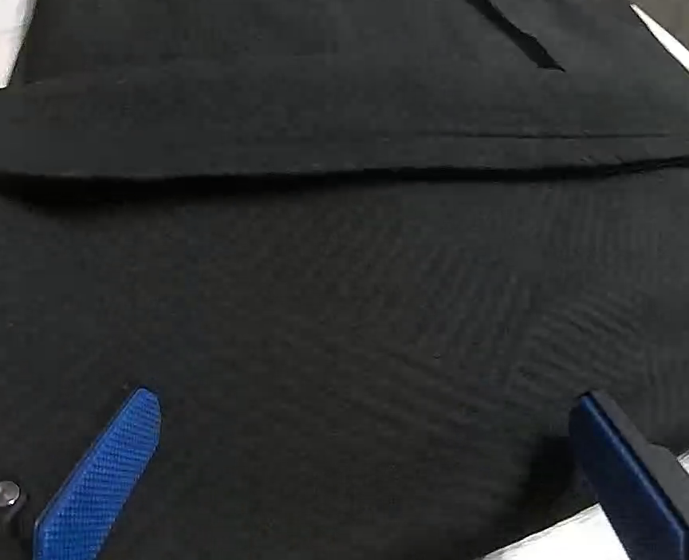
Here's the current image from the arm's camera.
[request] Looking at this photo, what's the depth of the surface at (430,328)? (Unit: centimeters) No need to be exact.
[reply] 13 cm
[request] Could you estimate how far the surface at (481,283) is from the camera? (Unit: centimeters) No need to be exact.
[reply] 15 cm
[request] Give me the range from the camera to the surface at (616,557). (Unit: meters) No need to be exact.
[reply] 0.10 m
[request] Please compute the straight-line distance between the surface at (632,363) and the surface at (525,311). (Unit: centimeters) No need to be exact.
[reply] 4 cm
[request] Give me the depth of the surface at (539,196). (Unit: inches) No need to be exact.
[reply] 7 in
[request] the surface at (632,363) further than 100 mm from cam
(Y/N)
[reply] Y
